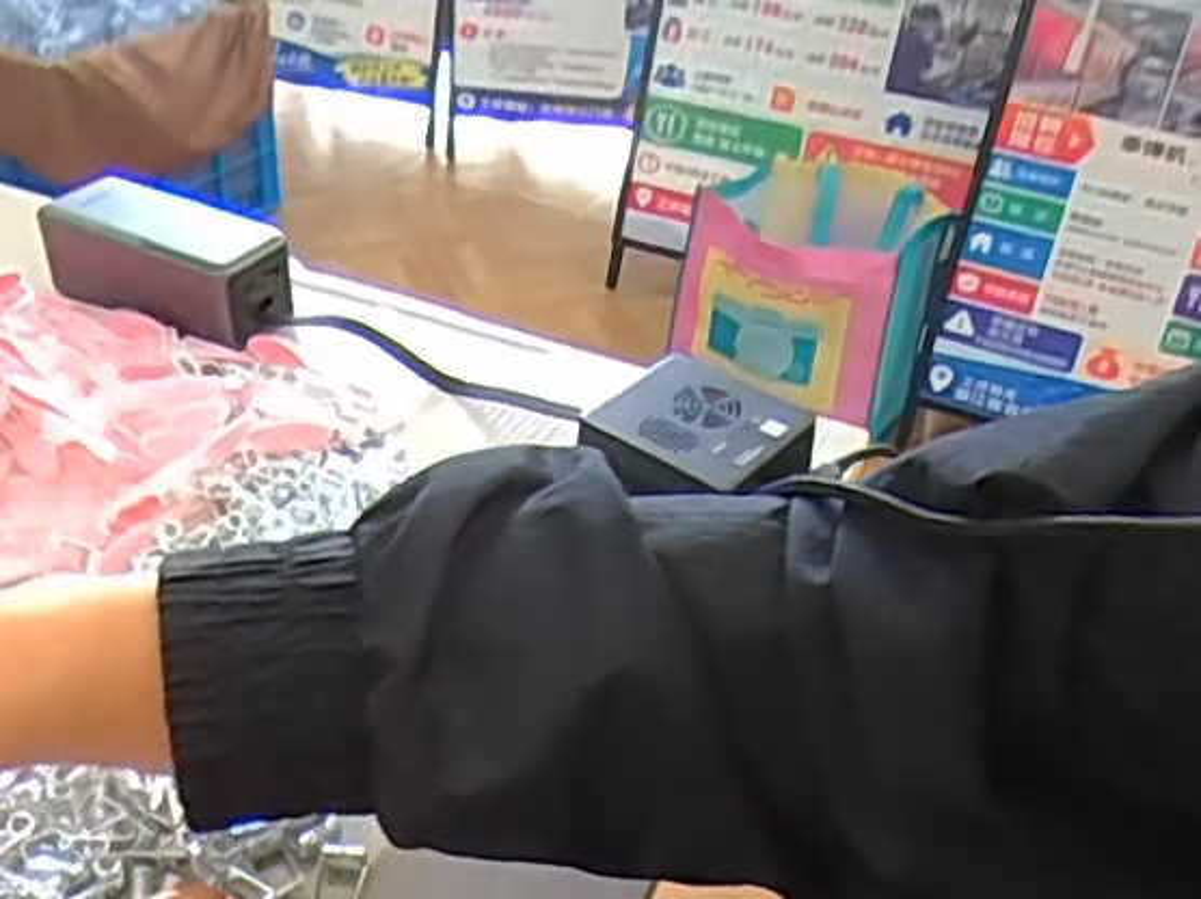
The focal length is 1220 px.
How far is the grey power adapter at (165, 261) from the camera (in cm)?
63.7
